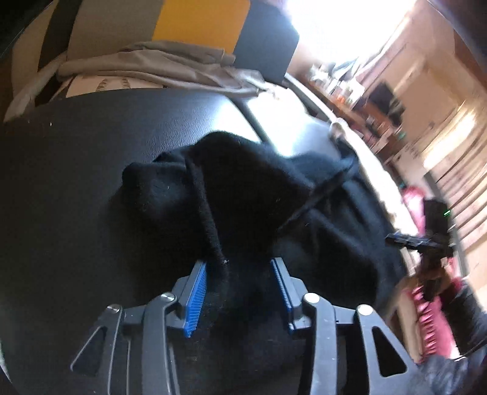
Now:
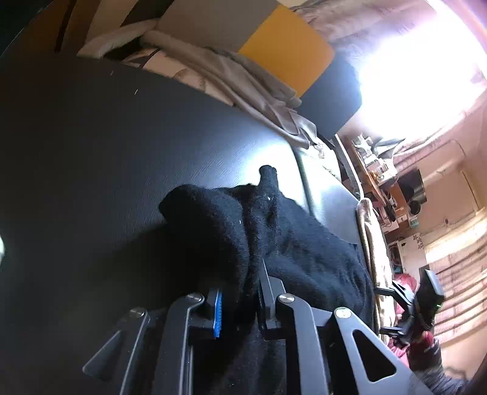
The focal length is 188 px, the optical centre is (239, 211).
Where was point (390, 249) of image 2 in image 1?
[388, 167]
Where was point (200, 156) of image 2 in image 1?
[119, 146]
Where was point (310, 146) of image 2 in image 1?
[261, 93]
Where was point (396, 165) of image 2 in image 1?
[361, 82]
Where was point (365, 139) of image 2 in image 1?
[319, 68]
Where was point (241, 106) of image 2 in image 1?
[171, 85]
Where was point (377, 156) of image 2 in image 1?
[338, 79]
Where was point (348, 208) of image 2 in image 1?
[322, 136]
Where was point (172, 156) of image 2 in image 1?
[90, 159]
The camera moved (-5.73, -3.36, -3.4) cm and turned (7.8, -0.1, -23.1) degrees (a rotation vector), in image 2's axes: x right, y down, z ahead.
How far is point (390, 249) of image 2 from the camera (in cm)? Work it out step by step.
Same point in image 1: (388, 167)
Lens distortion: too large to triangulate
Estimated depth ≈ 214.3 cm
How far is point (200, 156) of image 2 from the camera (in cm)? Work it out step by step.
Same point in image 1: (119, 146)
Lens distortion: too large to triangulate
Estimated depth ≈ 22.9 cm
